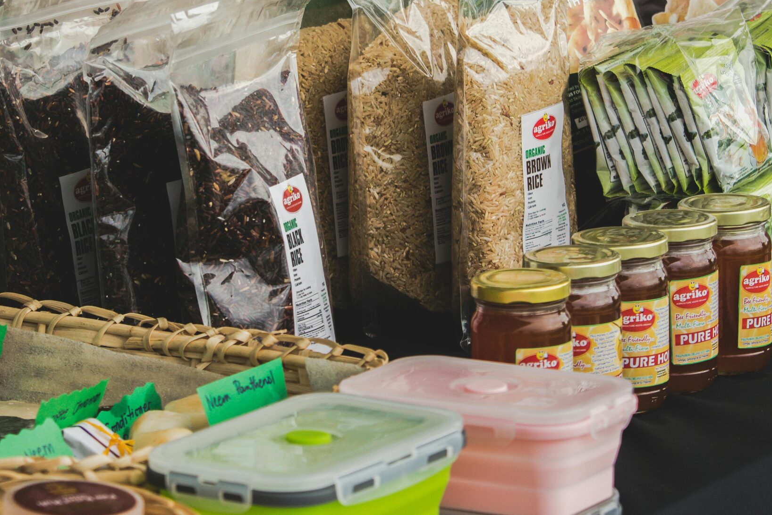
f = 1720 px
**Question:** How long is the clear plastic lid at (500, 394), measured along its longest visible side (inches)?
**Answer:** I'd say 6.6 inches.

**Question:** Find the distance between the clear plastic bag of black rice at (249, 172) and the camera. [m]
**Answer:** Approximately 1.158 metres.

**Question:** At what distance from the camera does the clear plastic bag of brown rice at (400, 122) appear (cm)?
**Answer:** Estimated at 127.4 centimetres.

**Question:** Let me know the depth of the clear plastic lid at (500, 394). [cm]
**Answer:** I'd estimate 97.0 centimetres.

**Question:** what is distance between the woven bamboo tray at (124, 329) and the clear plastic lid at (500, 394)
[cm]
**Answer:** I'd say 28.4 centimetres.

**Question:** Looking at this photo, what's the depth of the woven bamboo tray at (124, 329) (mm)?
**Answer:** Approximately 1125 millimetres.

